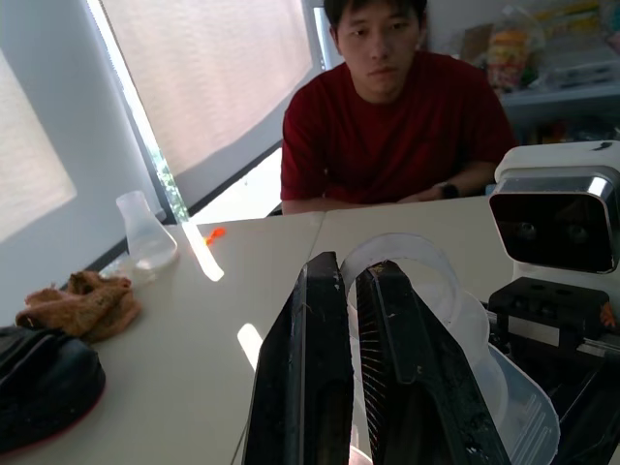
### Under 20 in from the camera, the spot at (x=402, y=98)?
nope

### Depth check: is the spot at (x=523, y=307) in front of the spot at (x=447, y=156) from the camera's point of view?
yep

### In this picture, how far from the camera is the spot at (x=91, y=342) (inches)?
21.1

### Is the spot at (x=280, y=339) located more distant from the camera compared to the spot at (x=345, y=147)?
nope

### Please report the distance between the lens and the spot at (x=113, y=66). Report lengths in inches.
38.0

